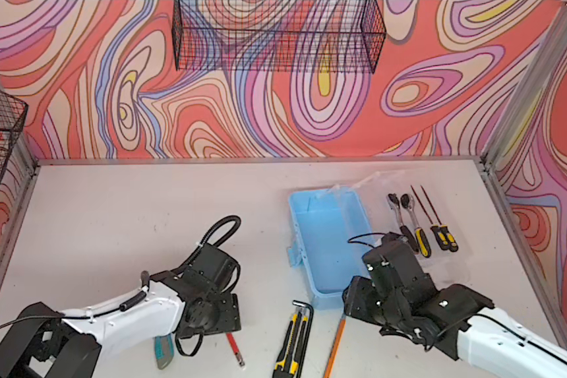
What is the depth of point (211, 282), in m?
0.73
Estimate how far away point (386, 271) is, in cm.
65.3
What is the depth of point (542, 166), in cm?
108.2
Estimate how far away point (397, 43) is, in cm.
104.8
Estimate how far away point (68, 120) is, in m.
1.18
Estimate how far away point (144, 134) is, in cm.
121.7
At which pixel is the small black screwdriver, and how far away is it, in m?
(446, 231), 0.959 m
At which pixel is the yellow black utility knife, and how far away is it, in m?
(287, 363), 0.888 m
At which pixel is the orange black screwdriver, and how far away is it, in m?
(439, 236), 0.947 m
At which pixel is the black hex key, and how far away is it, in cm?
(309, 324), 94.7 cm
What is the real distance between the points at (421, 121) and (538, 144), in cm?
26.0
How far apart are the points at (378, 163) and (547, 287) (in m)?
0.47
